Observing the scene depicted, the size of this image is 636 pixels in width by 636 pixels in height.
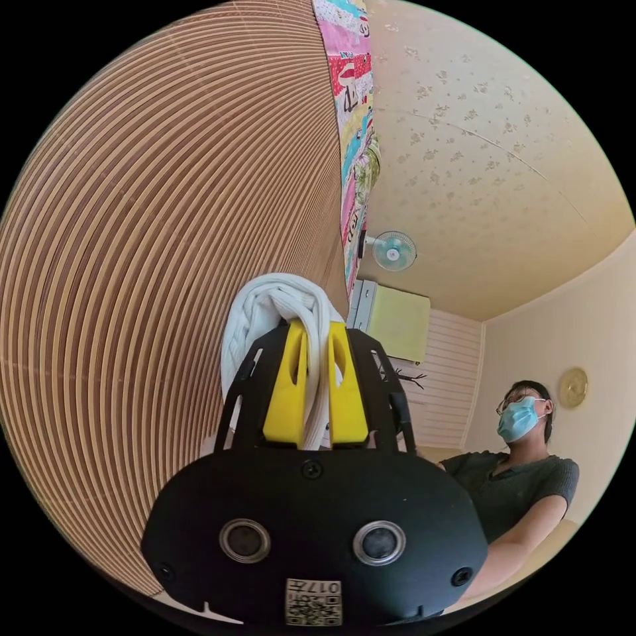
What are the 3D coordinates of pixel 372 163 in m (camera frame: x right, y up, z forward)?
(0.276, 0.856, 0.741)

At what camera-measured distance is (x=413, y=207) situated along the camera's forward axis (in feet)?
3.879

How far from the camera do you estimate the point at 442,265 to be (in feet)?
5.698

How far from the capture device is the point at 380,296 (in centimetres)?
266.0

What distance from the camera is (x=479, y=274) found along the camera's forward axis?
158.6cm

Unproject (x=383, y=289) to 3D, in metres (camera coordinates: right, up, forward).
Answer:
(0.942, 0.546, 2.676)

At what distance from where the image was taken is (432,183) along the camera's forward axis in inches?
35.74

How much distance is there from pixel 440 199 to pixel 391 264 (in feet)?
2.205

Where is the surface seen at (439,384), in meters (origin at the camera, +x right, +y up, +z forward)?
(1.947, -0.966, 2.594)

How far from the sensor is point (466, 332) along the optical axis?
2655 millimetres

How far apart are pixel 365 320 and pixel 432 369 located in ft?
4.791

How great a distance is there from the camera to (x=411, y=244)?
4.199ft

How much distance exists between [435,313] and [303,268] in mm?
3119

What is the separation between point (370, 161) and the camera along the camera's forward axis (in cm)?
71.4

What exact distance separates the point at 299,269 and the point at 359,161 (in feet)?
2.394

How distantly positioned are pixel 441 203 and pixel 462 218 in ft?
0.765

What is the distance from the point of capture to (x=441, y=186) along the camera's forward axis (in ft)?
2.959
